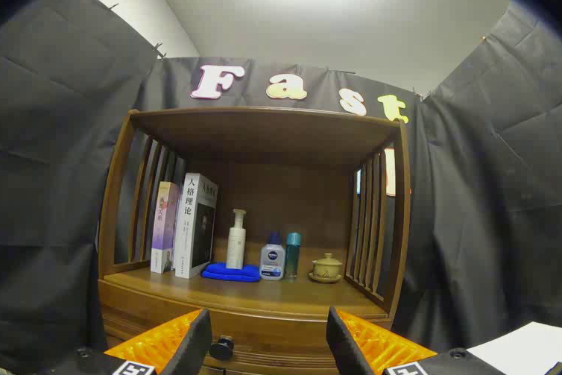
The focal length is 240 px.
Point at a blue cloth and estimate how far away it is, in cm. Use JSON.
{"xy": [215, 271], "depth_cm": 54.3}
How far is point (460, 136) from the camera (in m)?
0.995
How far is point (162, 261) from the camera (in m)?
0.515
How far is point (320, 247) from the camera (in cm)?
72.1
